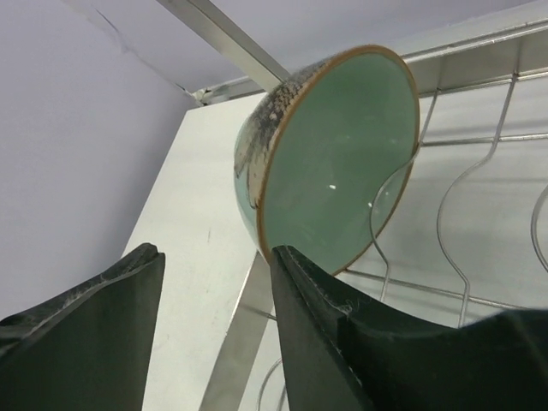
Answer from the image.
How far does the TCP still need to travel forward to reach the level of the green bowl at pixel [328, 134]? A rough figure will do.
0.08 m

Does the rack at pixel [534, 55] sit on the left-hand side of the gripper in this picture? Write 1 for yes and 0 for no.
0

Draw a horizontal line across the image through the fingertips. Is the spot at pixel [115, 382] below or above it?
below

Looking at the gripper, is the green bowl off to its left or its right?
right

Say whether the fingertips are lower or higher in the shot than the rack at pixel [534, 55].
lower

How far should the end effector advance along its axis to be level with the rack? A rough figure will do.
0.09 m

